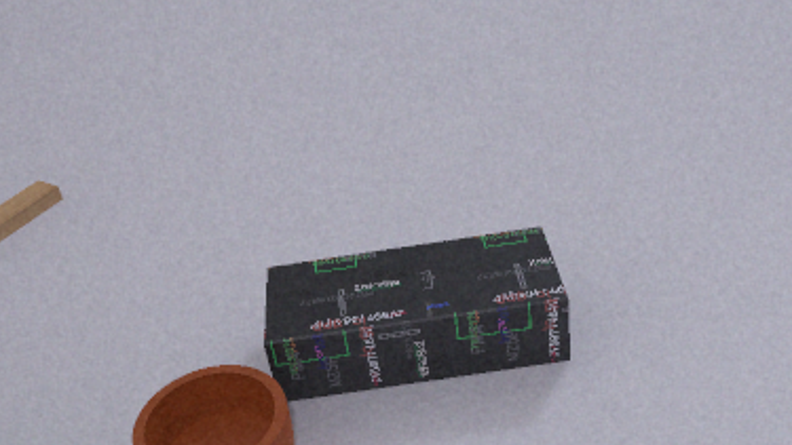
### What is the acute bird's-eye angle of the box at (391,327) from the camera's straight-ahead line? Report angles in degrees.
90

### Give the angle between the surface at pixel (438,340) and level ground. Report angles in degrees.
90

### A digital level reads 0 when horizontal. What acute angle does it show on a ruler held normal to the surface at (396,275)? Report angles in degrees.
90

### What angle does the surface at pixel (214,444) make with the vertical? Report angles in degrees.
90

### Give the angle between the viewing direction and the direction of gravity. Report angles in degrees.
56

